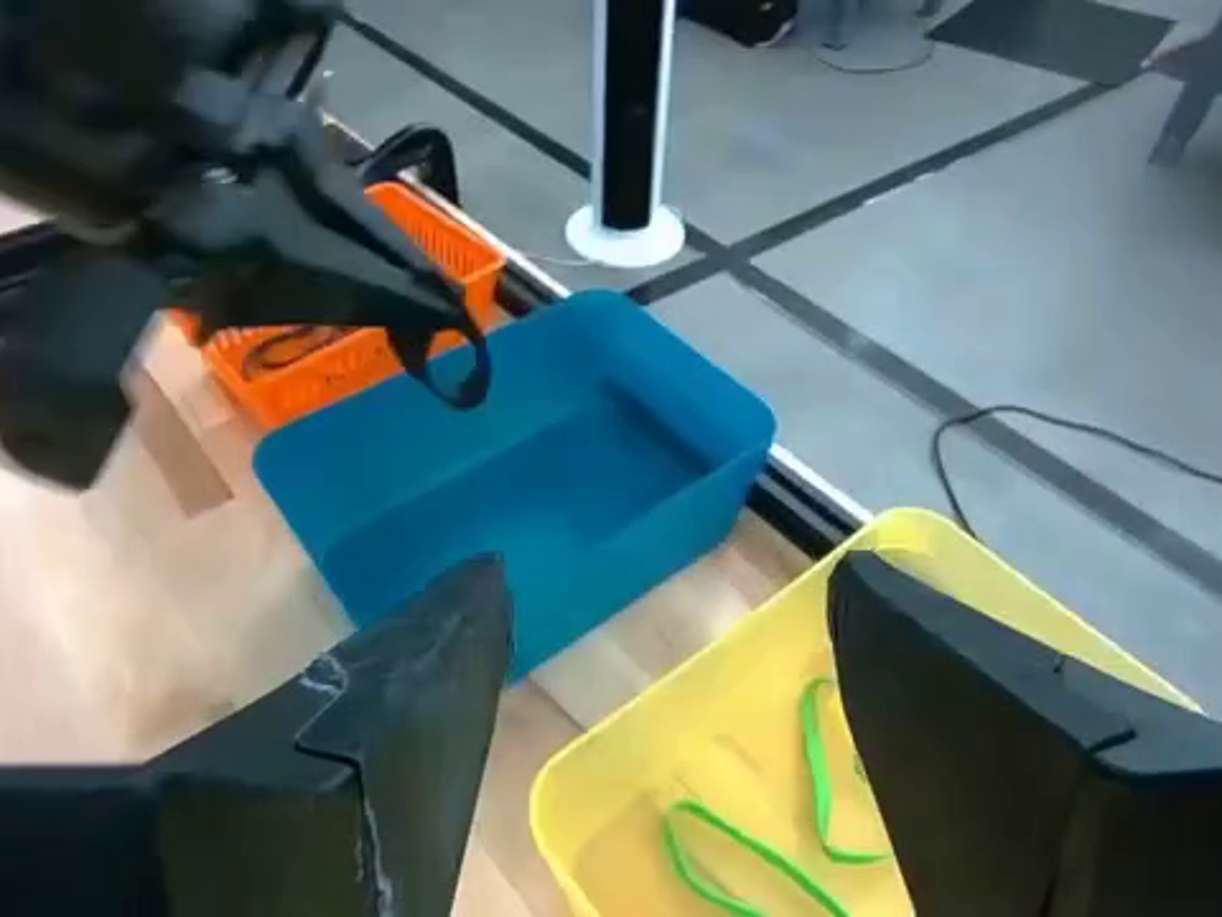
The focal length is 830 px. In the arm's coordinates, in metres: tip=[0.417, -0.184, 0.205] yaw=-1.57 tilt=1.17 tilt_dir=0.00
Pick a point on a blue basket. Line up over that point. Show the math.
Blue basket: at (530, 485)
Going straight down, the gripper lands: below the picture
Gap right in the picture ≈ -0.047 m
Gap up in the picture ≈ 0.210 m
Picture right, in the arm's axes = (cos(yaw), sin(yaw)) = (cos(-1.57), sin(-1.57)) = (0.001, -1.000)
Picture up, in the arm's axes = (-sin(yaw), cos(yaw)) = (1.000, 0.001)
Move = gap right × picture right + gap up × picture up = -0.047 × (0.001, -1.000) + 0.210 × (1.000, 0.001) = (0.210, 0.047) m
New position = tip + move = (0.417, -0.184) + (0.210, 0.047) = (0.627, -0.137) m
Length of the move = √(0.210² + 0.047²) = 0.215 m
Lined up already (within 0.02 m)? 0.215 ≥ 0.02, so no
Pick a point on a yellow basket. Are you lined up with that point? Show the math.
Yellow basket: at (762, 739)
Going straight down, the gripper lands: below the picture
Gap right in the picture ≈ 0.048 m
Gap up in the picture ≈ 0.084 m
Picture right, in the arm's axes = (cos(yaw), sin(yaw)) = (cos(-1.57), sin(-1.57)) = (0.001, -1.000)
Picture up, in the arm's axes = (-sin(yaw), cos(yaw)) = (1.000, 0.001)
Move = gap right × picture right + gap up × picture up = 0.048 × (0.001, -1.000) + 0.084 × (1.000, 0.001) = (0.084, -0.048) m
New position = tip + move = (0.417, -0.184) + (0.084, -0.048) = (0.501, -0.232) m
Length of the move = √(0.084² + (-0.048)²) = 0.097 m
Lined up (within 0.02 m)? 0.097 ≥ 0.02, so no
